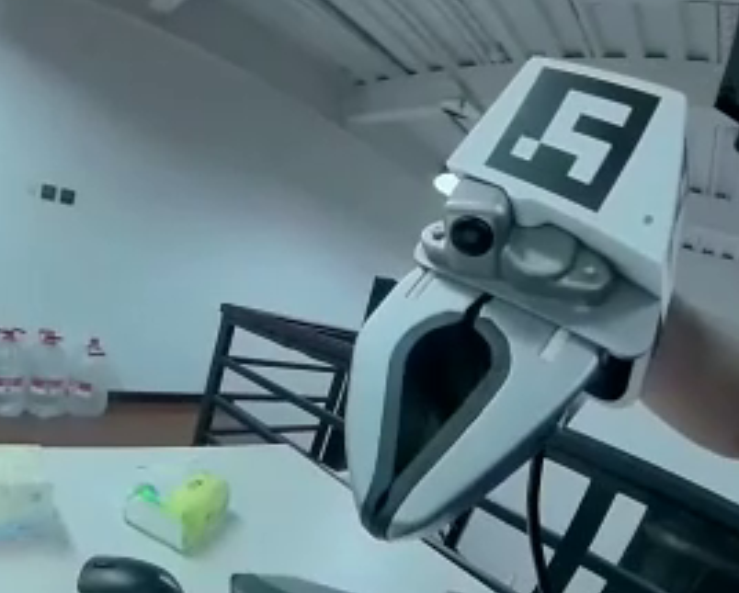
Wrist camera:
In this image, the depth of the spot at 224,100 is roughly 2.87 m.
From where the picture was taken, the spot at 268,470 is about 0.74 m away.
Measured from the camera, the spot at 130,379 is 2.51 m away.
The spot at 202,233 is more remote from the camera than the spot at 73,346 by 0.69 m.
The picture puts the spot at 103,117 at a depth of 2.23 m.
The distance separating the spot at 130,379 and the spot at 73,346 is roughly 0.50 m.
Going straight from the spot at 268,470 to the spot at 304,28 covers 3.22 m.
